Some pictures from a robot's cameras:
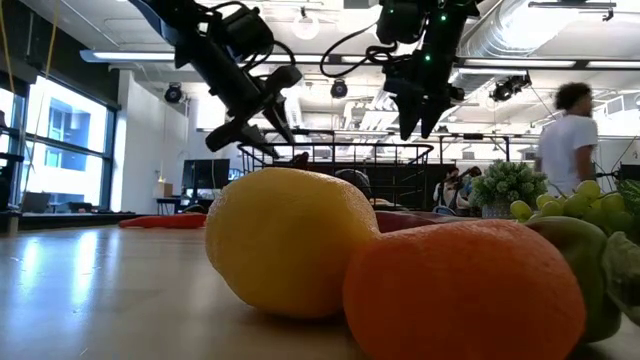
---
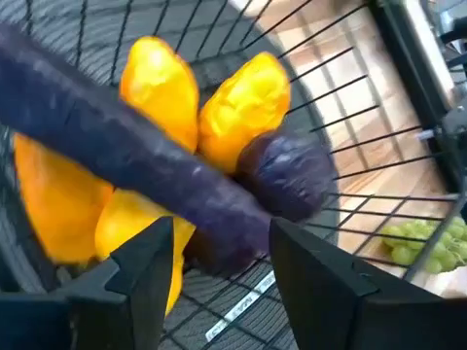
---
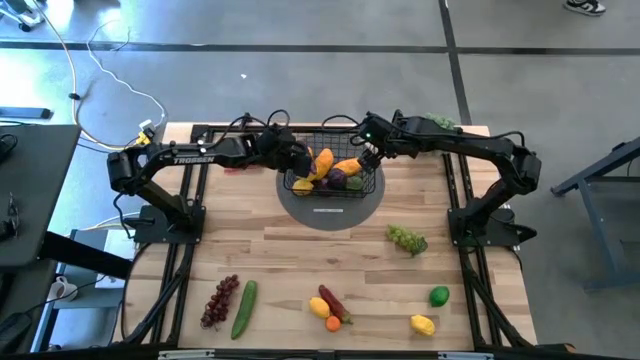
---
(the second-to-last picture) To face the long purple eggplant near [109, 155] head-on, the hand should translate 4.8 cm to the left and 1.9 cm up.
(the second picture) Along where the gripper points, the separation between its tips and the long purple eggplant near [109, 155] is 3.0 cm.
